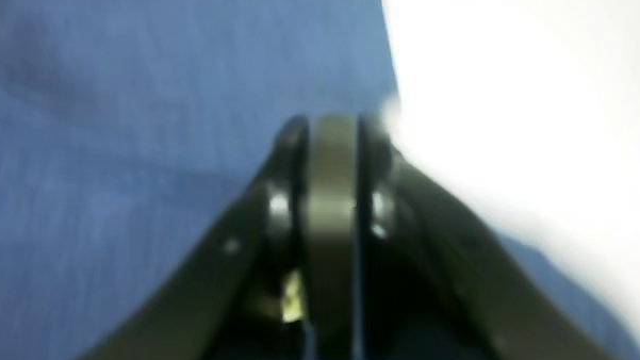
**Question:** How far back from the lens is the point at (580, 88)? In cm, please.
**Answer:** Around 18.5cm.

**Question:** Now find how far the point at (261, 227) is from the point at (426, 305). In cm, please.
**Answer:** Around 2.7cm.

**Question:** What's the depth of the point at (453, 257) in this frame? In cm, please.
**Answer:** Around 7.7cm.

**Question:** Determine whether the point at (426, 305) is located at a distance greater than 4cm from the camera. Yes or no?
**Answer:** Yes.

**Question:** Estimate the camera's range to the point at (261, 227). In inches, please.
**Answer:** Around 3.4in.

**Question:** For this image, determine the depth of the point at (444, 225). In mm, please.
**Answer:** Around 84mm.

